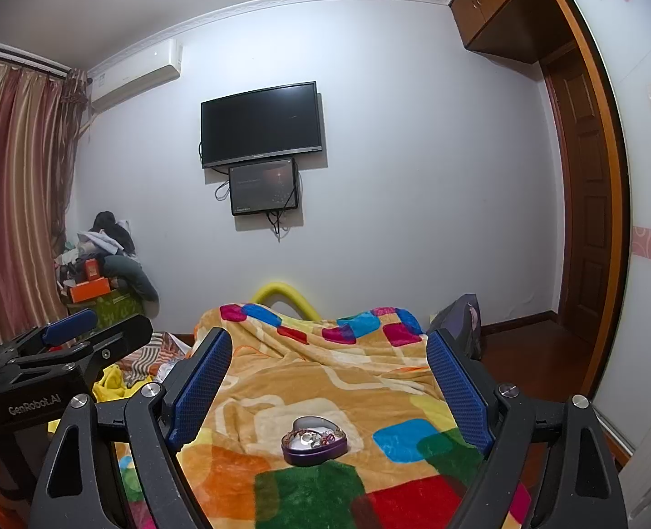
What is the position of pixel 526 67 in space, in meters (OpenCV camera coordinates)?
(1.552, -1.501, 1.323)

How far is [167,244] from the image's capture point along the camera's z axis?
5.490 feet

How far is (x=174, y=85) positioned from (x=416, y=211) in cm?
186.7

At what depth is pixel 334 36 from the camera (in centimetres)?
137.6

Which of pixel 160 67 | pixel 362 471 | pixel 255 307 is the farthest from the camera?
pixel 160 67

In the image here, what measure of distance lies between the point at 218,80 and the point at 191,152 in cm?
52.3

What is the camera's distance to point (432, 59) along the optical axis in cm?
138.2

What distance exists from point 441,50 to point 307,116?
1073 mm

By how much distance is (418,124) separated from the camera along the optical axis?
148.5cm

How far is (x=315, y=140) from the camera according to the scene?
1.46m

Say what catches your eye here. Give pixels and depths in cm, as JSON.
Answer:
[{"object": "wooden floor", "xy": [535, 358], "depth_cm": 132.4}]

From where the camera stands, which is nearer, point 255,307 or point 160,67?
point 255,307

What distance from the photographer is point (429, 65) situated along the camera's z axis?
1394 millimetres

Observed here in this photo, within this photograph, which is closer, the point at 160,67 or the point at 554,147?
the point at 160,67

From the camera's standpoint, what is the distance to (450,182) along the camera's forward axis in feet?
5.08

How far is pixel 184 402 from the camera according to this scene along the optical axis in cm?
8.7

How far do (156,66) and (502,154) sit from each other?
2435 millimetres

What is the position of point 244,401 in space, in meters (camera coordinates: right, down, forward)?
(-0.169, 0.286, 0.519)
